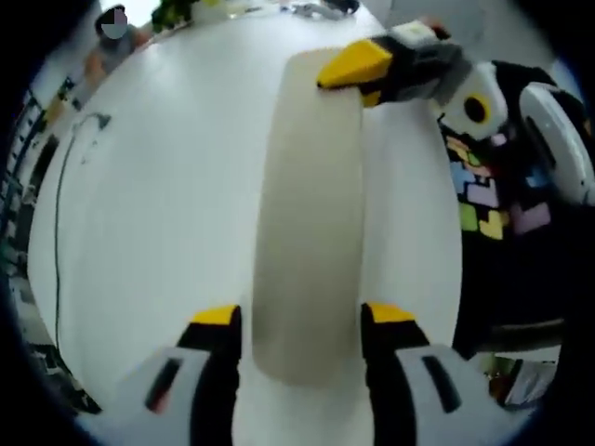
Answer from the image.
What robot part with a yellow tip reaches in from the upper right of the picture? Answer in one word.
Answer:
Gripper
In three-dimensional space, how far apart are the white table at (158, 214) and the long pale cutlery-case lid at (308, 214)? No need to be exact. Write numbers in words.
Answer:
Six inches.
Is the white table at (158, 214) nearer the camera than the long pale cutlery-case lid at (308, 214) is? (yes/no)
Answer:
No.
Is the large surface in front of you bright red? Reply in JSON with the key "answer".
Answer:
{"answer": "no"}
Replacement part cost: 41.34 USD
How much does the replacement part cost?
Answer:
41.34 USD
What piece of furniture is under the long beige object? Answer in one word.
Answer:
Table
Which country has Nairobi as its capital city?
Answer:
Nairobi is the capital city of Kenya.
